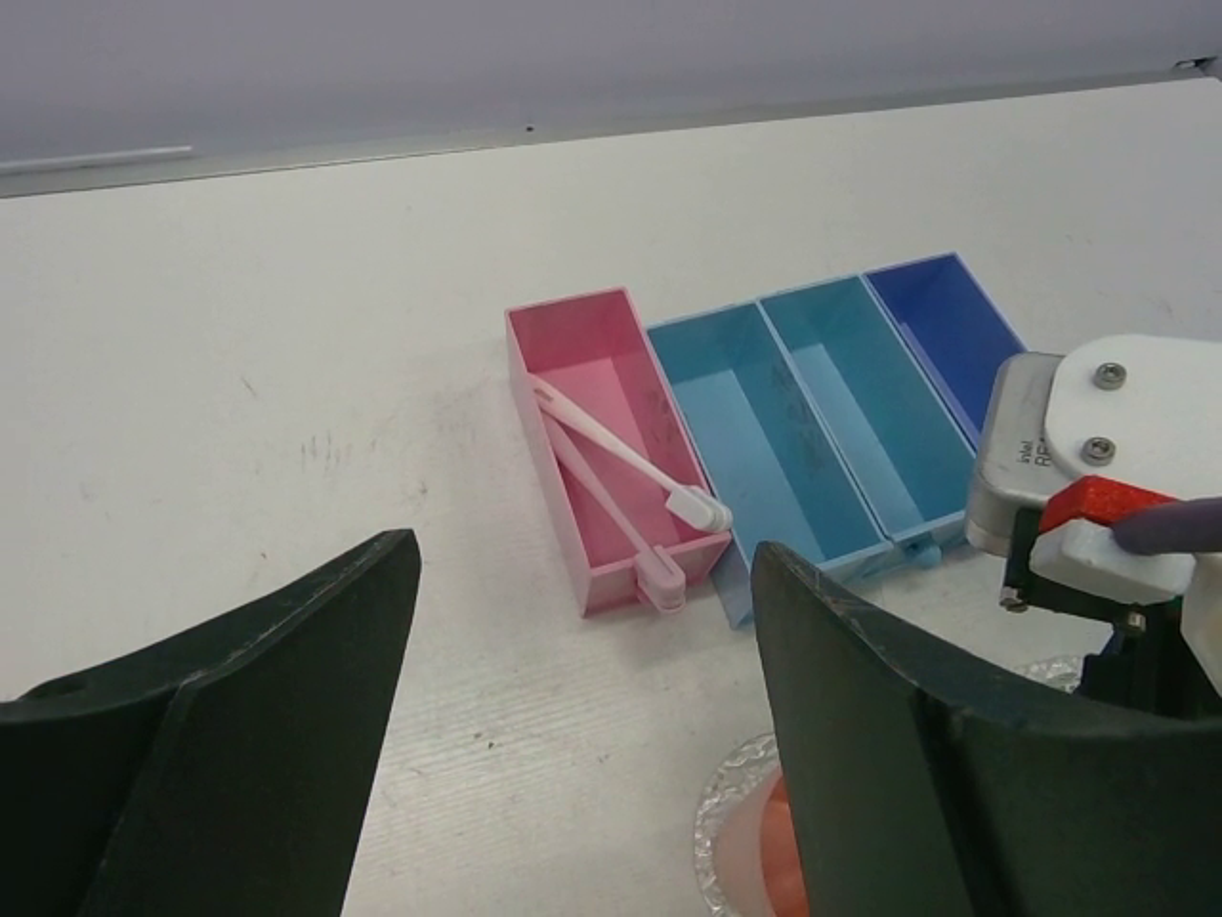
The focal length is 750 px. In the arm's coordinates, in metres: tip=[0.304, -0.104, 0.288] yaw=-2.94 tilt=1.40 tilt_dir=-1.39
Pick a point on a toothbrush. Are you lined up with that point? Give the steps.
Toothbrush: at (707, 514)
Going straight down, the gripper lands at: (545, 759)
Offset right in the picture ≈ 0.070 m
Offset up in the picture ≈ 0.100 m
Picture right, in the arm's axes = (cos(yaw), sin(yaw)) = (cos(-2.94), sin(-2.94)) = (-0.980, -0.200)
Picture up, in the arm's axes = (-sin(yaw), cos(yaw)) = (0.200, -0.980)
Move = offset right × picture right + offset up × picture up = 0.070 × (-0.980, -0.200) + 0.100 × (0.200, -0.980) = (-0.049, -0.112) m
New position = tip + move = (0.304, -0.104) + (-0.049, -0.112) = (0.255, -0.216) m
Distance to move = √((-0.049)² + (-0.112)²) = 0.122 m
Lined up (within 0.02 m)? 0.122 ≥ 0.02, so no
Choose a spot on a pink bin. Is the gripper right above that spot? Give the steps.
Pink bin: at (583, 342)
Going straight down, the gripper lands at: (545, 759)
Offset right in the picture ≈ 0.010 m
Offset up in the picture ≈ 0.244 m
Picture right, in the arm's axes = (cos(yaw), sin(yaw)) = (cos(-2.94), sin(-2.94)) = (-0.980, -0.200)
Picture up, in the arm's axes = (-sin(yaw), cos(yaw)) = (0.200, -0.980)
Move = offset right × picture right + offset up × picture up = 0.010 × (-0.980, -0.200) + 0.244 × (0.200, -0.980) = (0.039, -0.241) m
New position = tip + move = (0.304, -0.104) + (0.039, -0.241) = (0.343, -0.345) m
Distance to move = √(0.039² + (-0.241)²) = 0.244 m
Lined up (within 0.02 m)? 0.244 ≥ 0.02, so no
